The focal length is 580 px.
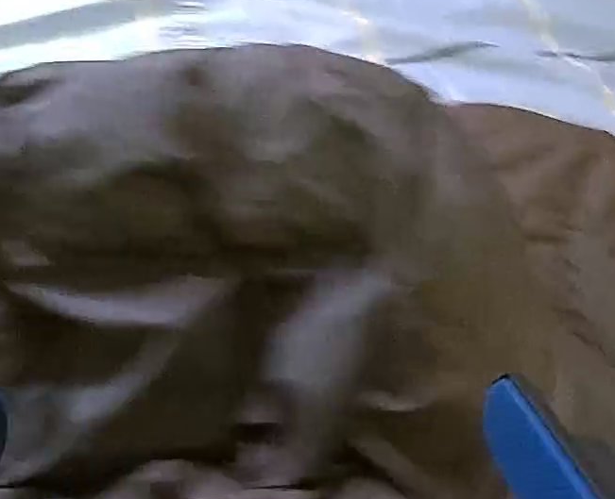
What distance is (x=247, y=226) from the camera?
0.680ft

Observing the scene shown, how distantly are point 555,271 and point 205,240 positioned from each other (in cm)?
17.7

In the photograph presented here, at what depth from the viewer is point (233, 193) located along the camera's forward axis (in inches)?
8.09

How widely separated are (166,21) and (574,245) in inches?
12.57

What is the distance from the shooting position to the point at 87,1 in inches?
16.17

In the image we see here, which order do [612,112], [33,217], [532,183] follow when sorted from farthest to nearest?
[612,112] → [532,183] → [33,217]

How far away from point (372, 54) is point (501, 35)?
11.8cm

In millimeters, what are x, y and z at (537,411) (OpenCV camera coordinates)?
(42, 30, 98)

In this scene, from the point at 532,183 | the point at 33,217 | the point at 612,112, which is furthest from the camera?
the point at 612,112

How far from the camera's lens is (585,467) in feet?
0.27

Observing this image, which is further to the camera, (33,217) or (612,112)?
(612,112)

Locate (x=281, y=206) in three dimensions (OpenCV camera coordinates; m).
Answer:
(-0.009, -0.016, 0.208)

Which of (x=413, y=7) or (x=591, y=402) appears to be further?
(x=413, y=7)

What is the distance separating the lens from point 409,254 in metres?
0.21

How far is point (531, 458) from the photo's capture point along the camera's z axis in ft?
0.31

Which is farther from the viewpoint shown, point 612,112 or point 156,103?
point 612,112

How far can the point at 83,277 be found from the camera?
0.20 meters

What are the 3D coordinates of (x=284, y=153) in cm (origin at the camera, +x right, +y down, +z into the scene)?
(-0.8, -3.5, 21.1)

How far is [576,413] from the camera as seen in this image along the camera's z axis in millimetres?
234

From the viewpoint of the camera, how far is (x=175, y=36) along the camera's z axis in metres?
0.39

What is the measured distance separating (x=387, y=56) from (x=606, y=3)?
0.886 ft

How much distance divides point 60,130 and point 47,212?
31 mm

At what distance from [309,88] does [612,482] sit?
0.18 meters
